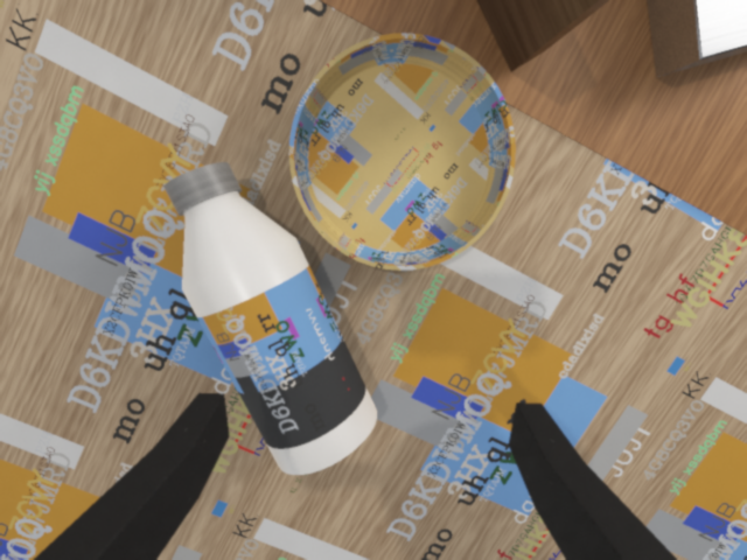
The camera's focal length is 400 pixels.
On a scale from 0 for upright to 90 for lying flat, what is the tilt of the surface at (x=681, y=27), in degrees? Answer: 0
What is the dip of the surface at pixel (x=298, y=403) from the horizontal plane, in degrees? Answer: 7
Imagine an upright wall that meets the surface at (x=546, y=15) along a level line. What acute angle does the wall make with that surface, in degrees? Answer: 0
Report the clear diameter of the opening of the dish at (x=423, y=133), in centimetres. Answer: 10.5
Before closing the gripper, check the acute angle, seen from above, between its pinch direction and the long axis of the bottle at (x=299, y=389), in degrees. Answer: 65
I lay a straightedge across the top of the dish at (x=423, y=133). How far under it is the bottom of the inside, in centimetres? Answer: 1.7
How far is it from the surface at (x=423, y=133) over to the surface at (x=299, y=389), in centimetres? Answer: 14.0
